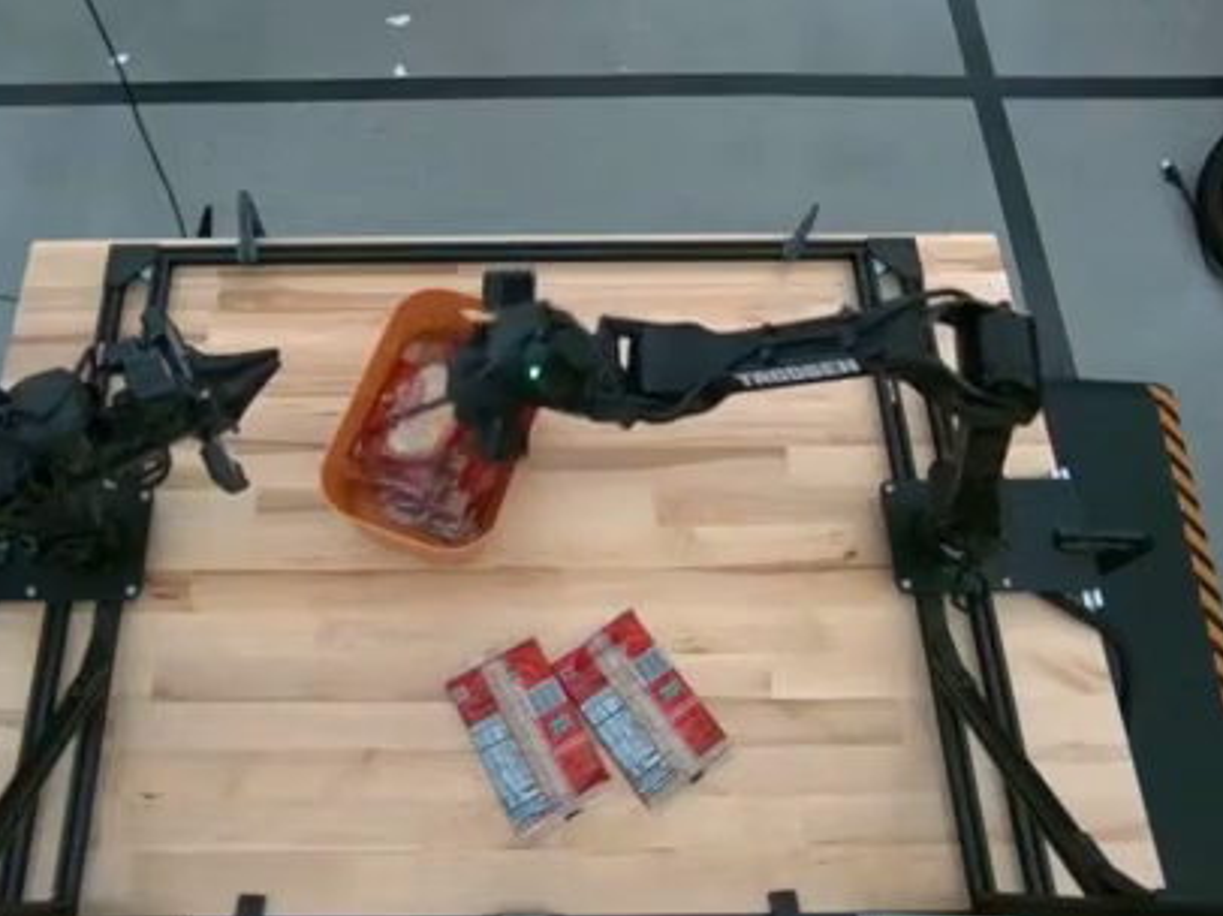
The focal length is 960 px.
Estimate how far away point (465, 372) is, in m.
0.82
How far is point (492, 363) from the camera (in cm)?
83.4
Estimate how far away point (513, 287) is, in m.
0.86
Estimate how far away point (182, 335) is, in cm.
91.3
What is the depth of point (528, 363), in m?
0.75
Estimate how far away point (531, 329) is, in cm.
75.9
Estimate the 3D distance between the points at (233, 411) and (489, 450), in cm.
23.6
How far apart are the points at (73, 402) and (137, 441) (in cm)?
7.7
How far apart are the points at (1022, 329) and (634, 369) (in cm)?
28.7
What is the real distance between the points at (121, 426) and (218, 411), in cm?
8.4
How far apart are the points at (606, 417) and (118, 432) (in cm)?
41.9
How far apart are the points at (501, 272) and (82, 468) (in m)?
0.40
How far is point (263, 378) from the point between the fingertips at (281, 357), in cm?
2.6
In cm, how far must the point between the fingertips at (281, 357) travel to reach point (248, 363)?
3.0
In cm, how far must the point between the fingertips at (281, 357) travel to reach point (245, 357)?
3.2
